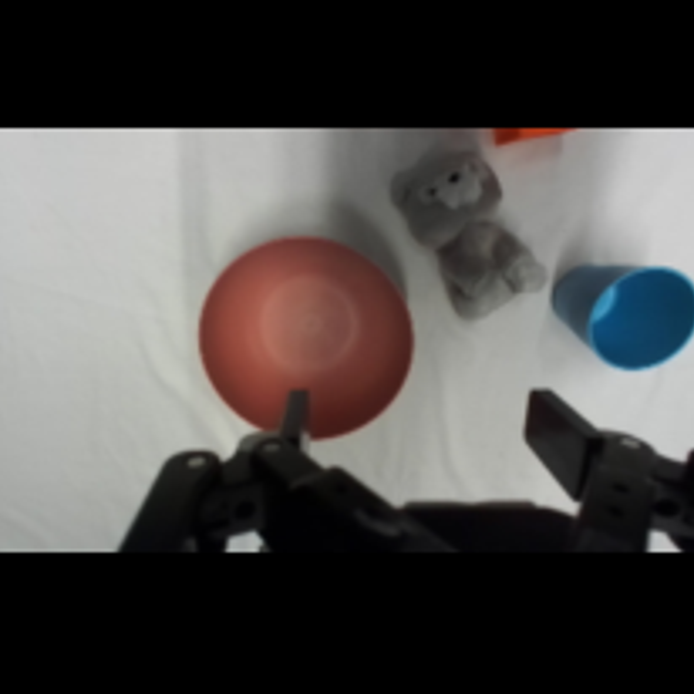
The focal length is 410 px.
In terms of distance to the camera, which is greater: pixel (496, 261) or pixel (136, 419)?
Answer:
pixel (136, 419)
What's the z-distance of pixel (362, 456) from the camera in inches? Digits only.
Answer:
17
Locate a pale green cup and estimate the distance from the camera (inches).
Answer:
no pale green cup visible
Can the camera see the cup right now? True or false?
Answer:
true
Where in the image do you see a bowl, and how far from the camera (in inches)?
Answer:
(308, 335), 16 inches
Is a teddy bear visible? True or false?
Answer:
true
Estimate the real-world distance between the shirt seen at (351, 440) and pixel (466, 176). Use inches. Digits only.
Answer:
shirt not visible
